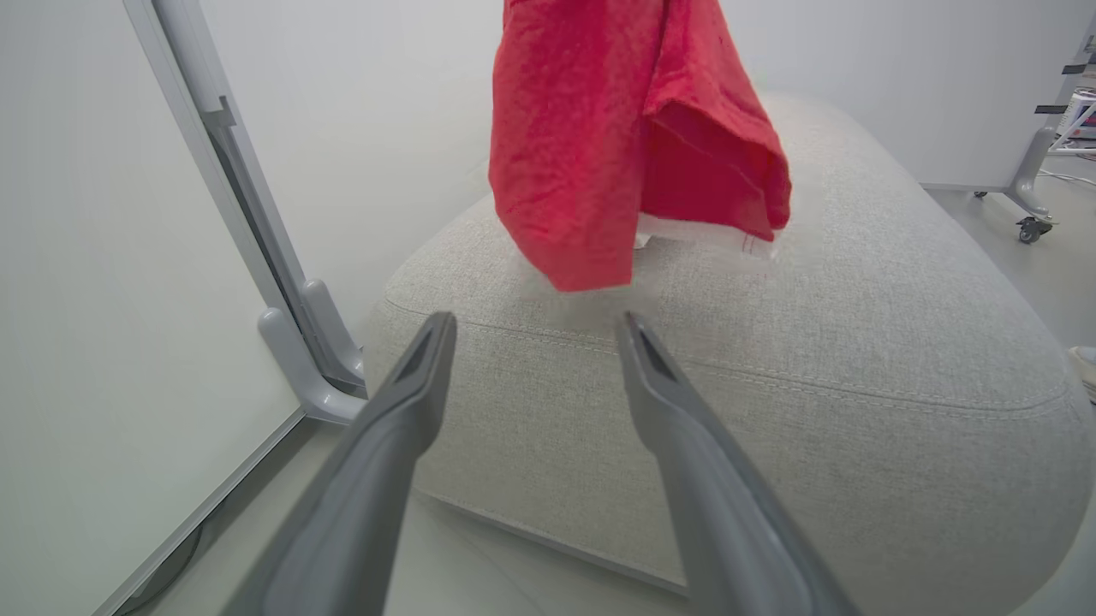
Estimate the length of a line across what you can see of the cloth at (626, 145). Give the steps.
Actual span: about 13.7 cm
Opposite edges: (491, 145), (779, 145)
Span in pixels = 779 - 491 = 288 px
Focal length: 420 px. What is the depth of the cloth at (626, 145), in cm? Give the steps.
Depth = focal length * actual span / span in pixels = 420 * 13.7 / 288 = 20.0 cm
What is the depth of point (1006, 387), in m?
0.221
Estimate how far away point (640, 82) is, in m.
0.186
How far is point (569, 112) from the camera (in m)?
0.195
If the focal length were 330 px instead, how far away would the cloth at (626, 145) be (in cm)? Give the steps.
Depth = focal length * actual span / span in pixels = 330 * 13.7 / 288 = 15.7 cm
